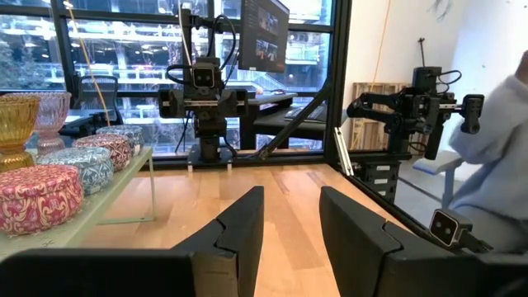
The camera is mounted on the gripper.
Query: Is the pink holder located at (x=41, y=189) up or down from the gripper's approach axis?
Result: In the tool frame, the vertical direction toward the pink holder located at (x=41, y=189) is down.
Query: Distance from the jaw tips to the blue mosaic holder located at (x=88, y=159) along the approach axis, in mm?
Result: The blue mosaic holder located at (x=88, y=159) is 152 mm ahead.
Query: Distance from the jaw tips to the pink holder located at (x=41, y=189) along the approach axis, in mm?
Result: The pink holder located at (x=41, y=189) is 81 mm ahead.
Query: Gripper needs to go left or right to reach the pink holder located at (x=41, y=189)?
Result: Looks like left.
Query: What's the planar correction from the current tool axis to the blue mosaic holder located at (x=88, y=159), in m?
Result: Aligning the claw with the blue mosaic holder located at (x=88, y=159) in the gripper's frame takes 0.191 m left and 0.044 m down.
